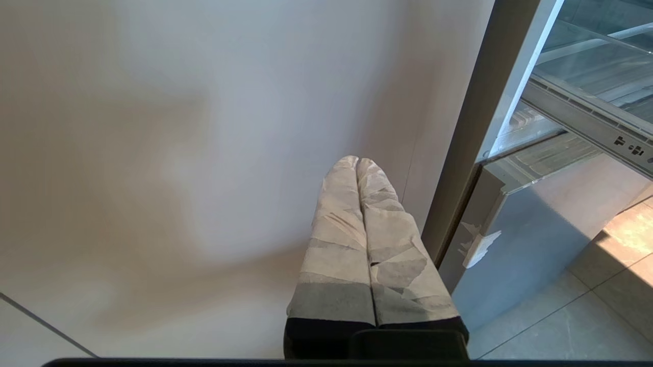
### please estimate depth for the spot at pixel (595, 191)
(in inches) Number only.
25.9

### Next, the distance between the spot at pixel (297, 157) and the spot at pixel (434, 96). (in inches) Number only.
7.1

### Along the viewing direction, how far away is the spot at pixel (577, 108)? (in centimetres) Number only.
42.8

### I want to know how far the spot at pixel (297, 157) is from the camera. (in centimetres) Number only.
34.9

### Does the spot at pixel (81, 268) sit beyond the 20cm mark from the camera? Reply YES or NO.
YES

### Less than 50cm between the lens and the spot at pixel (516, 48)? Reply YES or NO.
YES

